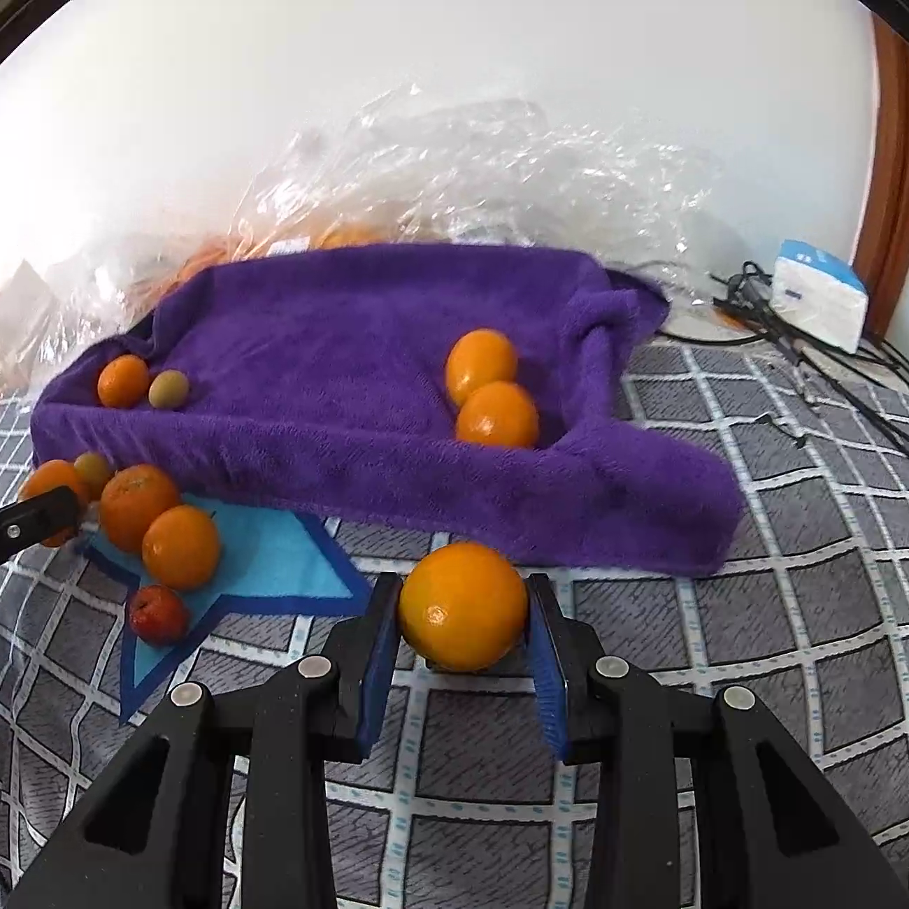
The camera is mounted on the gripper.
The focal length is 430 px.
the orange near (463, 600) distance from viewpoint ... 10.0cm
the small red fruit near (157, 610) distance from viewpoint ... 11.7cm
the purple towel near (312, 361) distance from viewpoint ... 23.4cm
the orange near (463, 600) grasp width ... 3.3cm
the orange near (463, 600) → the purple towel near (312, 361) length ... 18.7cm
